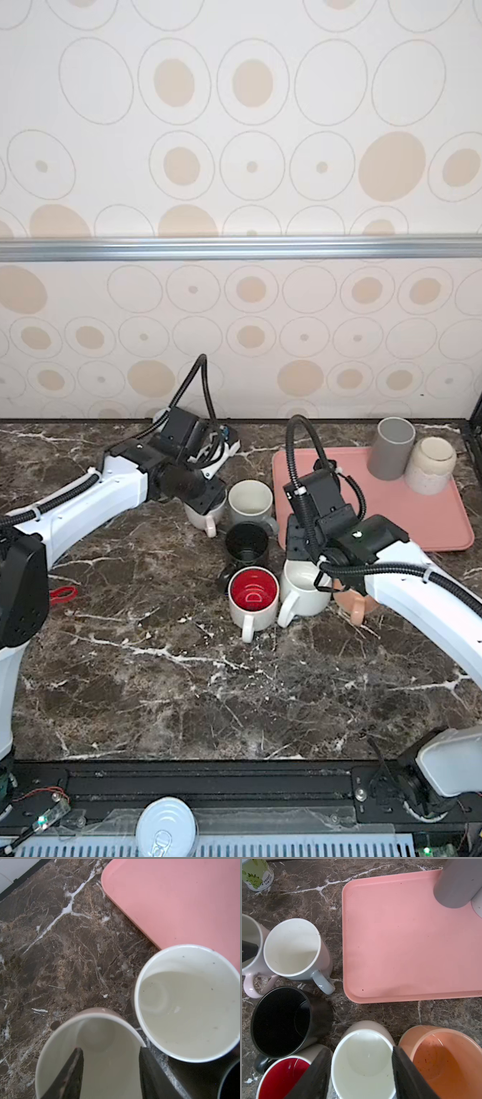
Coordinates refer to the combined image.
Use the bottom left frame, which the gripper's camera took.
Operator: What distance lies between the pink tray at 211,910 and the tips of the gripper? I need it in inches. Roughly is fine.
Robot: Distance is 10 in.
